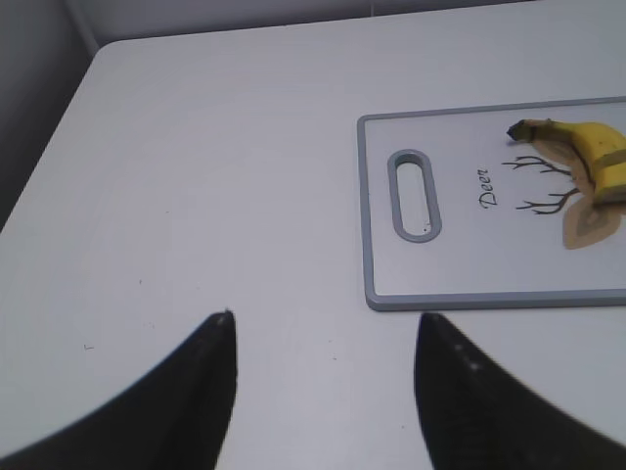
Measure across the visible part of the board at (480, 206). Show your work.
True size: about 19.1 cm
Edge pixels: (361, 211), (590, 202)
Apparent size = sqrt((590 - 361)^2 + (211 - 202)^2) = 229 px
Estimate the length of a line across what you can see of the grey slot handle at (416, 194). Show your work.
True size: about 4.0 cm
Edge pixels: (391, 199), (435, 192)
Apparent size = sqrt((435 - 391)^2 + (199 - 192)^2) = 45 px
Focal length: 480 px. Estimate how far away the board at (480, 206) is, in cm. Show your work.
Distance from the camera = focal length * true size / apparent size = 480 * 19.1 / 229 = 40.0 cm
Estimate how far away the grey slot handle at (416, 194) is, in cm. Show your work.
Distance from the camera = focal length * true size / apparent size = 480 * 4.0 / 45 = 42.7 cm
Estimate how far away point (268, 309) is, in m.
0.382
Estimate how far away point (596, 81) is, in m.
0.508
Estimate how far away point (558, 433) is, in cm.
7.1
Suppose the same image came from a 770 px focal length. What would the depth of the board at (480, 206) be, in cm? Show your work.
Distance from the camera = focal length * true size / apparent size = 770 * 19.1 / 229 = 64.2 cm
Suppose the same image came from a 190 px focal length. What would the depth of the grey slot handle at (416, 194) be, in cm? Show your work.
Distance from the camera = focal length * true size / apparent size = 190 * 4.0 / 45 = 16.9 cm
